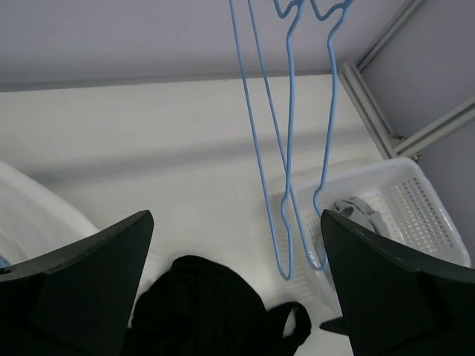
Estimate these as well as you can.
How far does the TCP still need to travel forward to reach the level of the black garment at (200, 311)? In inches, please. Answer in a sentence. The remaining forward travel before the fingers are even with the black garment at (200, 311) is 2.0 inches.
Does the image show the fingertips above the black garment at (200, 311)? Yes.
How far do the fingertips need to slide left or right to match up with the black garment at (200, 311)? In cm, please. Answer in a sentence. The arm's lateral step to align the jaws with the black garment at (200, 311) is 5.9 centimeters left.
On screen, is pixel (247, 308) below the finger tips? Yes.
